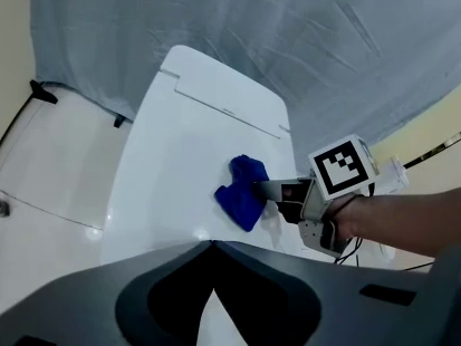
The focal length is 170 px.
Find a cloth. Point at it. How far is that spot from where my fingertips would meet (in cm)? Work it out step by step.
Where the fingertips would meet: at (228, 228), depth ≈ 11.0 cm
Cloth: at (243, 193), depth ≈ 29.1 cm
Ahead = object depth − fingertip depth = 29.1 − 11.0 = 18.1 cm
Right of the fingertips ≈ 3.9 cm
Down from the fingertips ≈ 2.2 cm
Total distance = √(ahead² + right² + down²) = √(18.1² + 3.9² + 2.2²) = 18.6 cm
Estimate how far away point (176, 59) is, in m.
0.371
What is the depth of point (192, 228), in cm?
24.4
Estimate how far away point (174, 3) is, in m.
0.393
